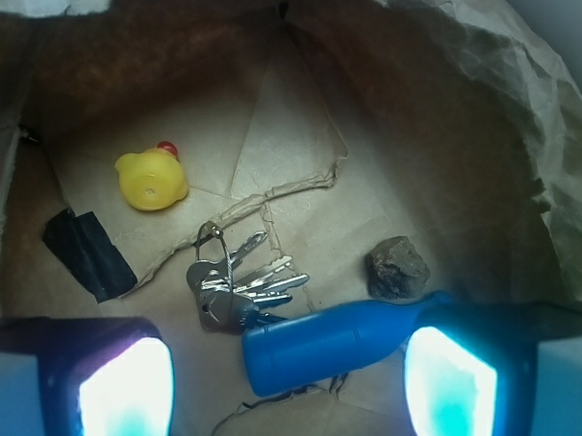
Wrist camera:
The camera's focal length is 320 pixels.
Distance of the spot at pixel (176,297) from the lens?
16.8 centimetres
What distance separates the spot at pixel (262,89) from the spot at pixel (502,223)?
13.8 centimetres
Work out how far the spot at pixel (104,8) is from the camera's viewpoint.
7.2 centimetres
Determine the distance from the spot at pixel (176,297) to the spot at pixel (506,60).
17.1 centimetres
